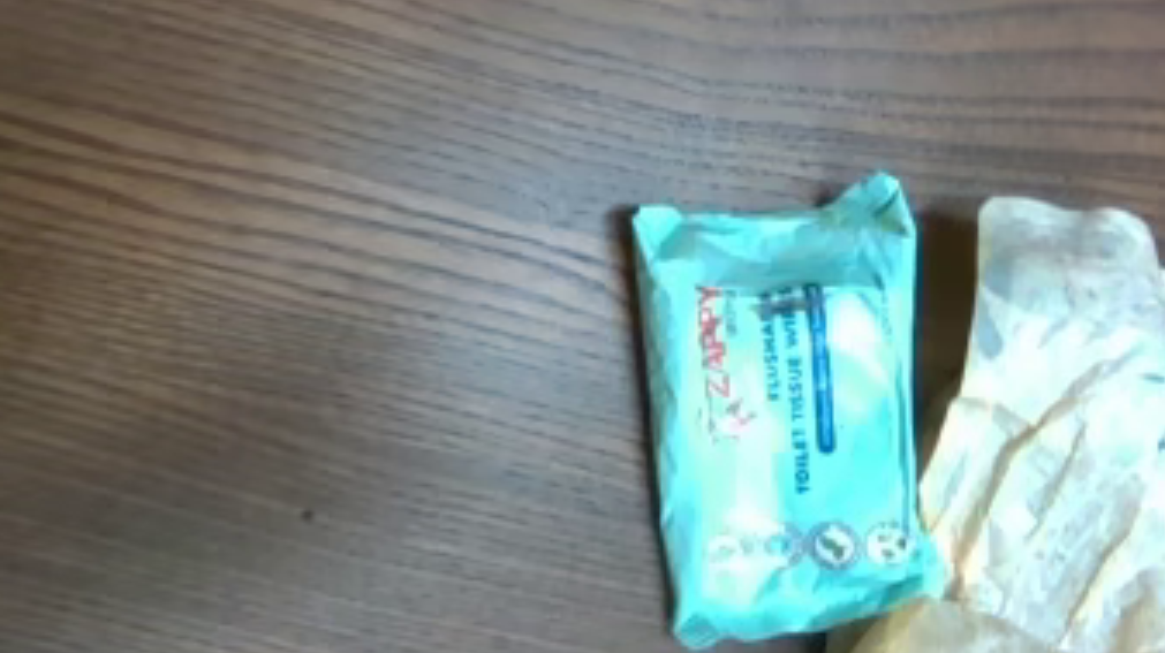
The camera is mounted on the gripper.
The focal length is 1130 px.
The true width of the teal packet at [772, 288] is 6.9 centimeters.
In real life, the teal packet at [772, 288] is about 11.9 centimeters long.
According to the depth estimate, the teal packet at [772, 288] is 30.6 centimeters from the camera.
